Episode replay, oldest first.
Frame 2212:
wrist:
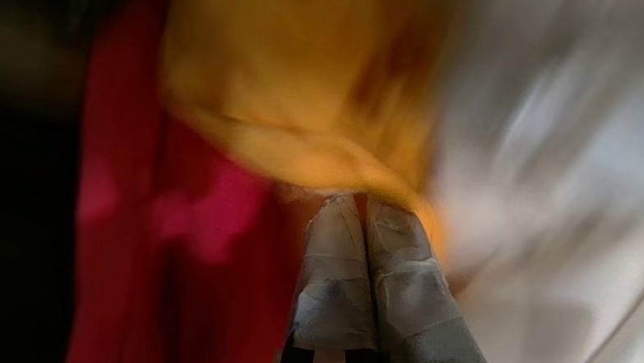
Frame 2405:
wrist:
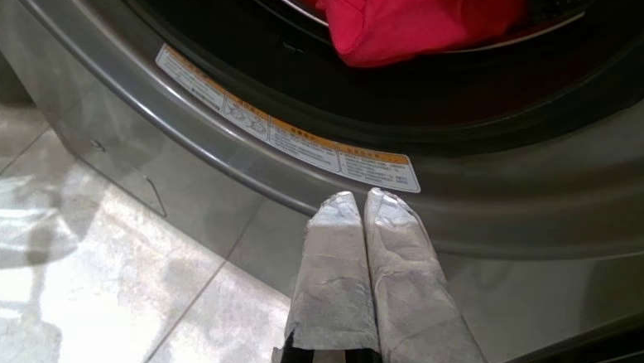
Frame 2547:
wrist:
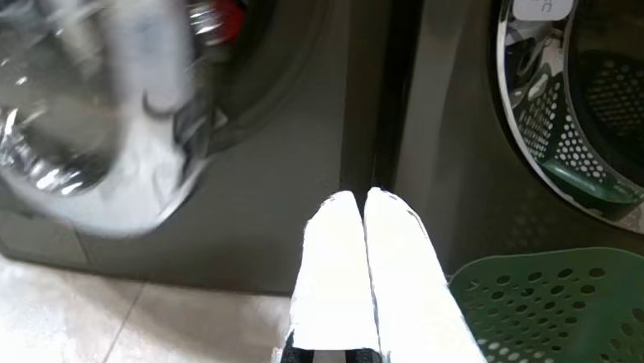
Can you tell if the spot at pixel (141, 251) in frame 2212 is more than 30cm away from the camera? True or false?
False.
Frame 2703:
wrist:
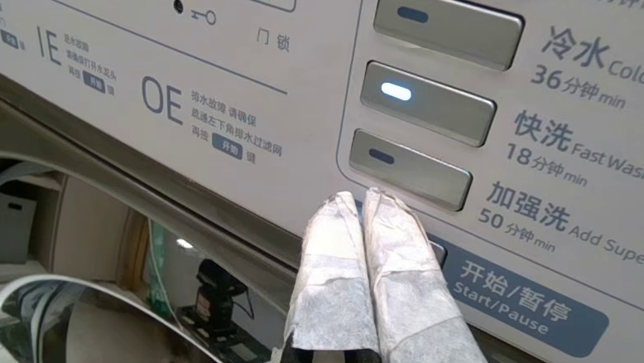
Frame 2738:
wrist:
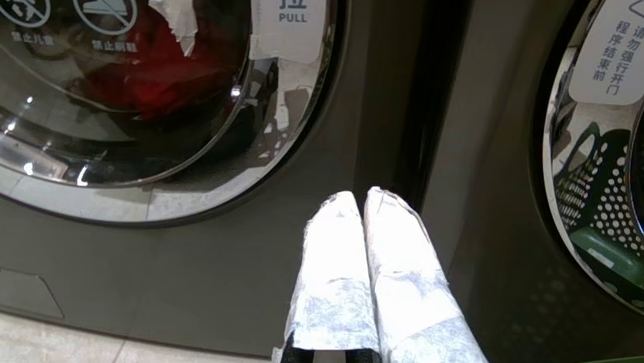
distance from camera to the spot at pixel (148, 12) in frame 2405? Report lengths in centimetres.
40.9cm.
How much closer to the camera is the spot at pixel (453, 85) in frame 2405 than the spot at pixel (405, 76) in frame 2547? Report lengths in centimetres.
26.1cm.
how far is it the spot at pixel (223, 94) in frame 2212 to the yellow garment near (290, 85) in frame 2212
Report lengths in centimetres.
1.7cm.
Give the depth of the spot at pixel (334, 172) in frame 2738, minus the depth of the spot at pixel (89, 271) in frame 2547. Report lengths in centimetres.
-41.3cm.
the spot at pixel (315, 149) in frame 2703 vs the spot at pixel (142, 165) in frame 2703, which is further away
The spot at pixel (142, 165) in frame 2703.
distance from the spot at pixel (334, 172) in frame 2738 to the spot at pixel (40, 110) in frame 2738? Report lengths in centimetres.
31.5cm.
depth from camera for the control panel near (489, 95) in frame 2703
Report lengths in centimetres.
11.9cm.
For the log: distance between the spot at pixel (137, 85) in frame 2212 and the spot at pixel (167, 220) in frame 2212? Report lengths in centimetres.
3.8cm.
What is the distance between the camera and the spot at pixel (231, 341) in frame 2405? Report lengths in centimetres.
68.5cm.
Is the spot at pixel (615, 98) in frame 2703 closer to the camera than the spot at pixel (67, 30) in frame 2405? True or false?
True.
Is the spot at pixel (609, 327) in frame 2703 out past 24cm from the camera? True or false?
False.
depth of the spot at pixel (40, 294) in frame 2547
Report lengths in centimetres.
92.9cm.
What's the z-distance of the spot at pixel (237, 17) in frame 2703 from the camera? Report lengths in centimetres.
14.8cm.
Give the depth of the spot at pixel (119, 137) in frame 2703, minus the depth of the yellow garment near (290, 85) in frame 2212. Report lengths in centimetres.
5.9cm.
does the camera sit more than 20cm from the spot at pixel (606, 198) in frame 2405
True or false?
True.
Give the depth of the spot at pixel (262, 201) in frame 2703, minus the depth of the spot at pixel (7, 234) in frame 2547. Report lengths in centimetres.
-75.9cm.
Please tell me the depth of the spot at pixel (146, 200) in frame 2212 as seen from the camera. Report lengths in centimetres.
13.5cm.
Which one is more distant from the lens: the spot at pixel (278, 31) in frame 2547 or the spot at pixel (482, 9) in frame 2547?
The spot at pixel (278, 31) in frame 2547.
